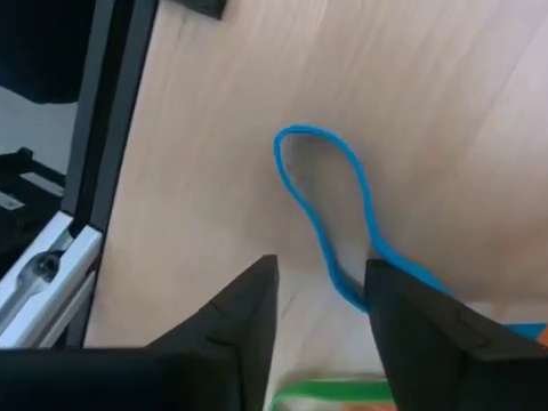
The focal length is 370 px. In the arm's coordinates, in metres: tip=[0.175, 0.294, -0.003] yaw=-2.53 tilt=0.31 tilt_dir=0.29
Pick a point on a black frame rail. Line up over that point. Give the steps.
Black frame rail: at (114, 136)
Going straight down, the gripper lands at: (328, 269)
Offset right in the image ~ -0.065 m
Offset up in the image ~ 0.038 m
Image right, in the arm's axes = (cos(yaw), sin(yaw)) = (cos(-2.53), sin(-2.53)) = (-0.819, -0.574)
Image up, in the arm's axes = (-sin(yaw), cos(yaw)) = (0.574, -0.819)
Move = offset right * image right + offset up * image up = -0.065 * (-0.819, -0.574) + 0.038 * (0.574, -0.819) = (0.075, 0.006) m
Goal = tip + move = (0.175, 0.294) + (0.075, 0.006) = (0.250, 0.300) m
Length of the move = sqrt(0.075**2 + 0.006**2) = 0.075 m
Lined up before the move (within 0.02 m)? 0.075 >= 0.02, so no
